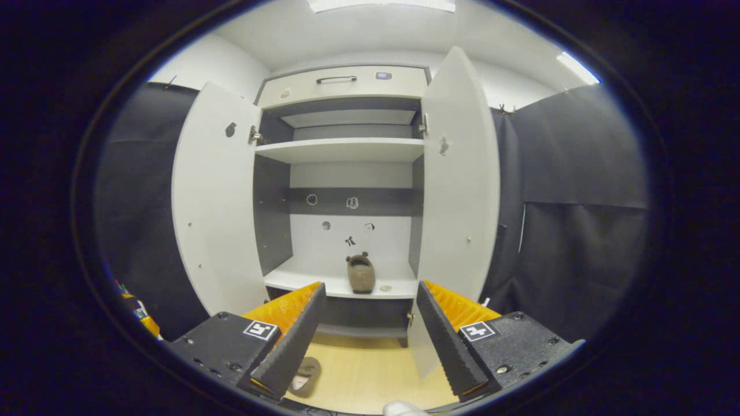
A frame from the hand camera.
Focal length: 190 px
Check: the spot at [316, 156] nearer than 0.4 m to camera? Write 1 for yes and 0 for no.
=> 0
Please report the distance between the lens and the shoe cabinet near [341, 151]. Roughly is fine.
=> Approx. 0.51 m
